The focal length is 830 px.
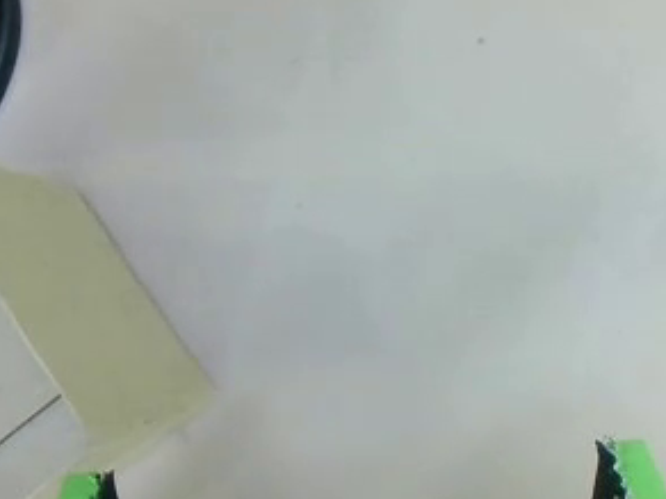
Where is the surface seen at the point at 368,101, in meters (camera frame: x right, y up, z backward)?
(0.011, 0.045, -0.247)

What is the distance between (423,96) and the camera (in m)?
0.24

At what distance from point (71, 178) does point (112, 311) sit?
0.213 feet

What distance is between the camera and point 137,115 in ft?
0.85

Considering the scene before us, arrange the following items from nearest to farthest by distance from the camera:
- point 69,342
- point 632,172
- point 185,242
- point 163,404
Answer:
point 69,342 < point 163,404 < point 632,172 < point 185,242

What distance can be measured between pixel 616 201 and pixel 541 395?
0.06 meters

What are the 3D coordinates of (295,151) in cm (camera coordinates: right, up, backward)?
(-1.1, 3.0, -25.0)

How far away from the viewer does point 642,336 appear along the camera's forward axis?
0.749ft

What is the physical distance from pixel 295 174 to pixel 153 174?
46 millimetres

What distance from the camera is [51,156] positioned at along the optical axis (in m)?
0.26

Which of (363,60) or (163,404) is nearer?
(163,404)

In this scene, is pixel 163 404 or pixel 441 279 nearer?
pixel 163 404

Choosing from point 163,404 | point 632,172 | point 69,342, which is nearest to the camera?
point 69,342

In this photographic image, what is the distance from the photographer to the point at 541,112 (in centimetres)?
23.9

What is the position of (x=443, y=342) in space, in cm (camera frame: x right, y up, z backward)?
(3.2, -2.7, -23.8)

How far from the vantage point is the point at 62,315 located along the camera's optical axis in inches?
7.31

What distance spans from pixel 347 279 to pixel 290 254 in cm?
1.9

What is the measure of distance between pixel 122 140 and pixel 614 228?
15.6 centimetres

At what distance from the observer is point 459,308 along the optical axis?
0.781ft

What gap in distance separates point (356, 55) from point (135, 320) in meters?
0.10

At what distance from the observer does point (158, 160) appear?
10.12 inches

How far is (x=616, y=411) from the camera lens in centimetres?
22.8

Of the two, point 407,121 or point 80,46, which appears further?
point 80,46
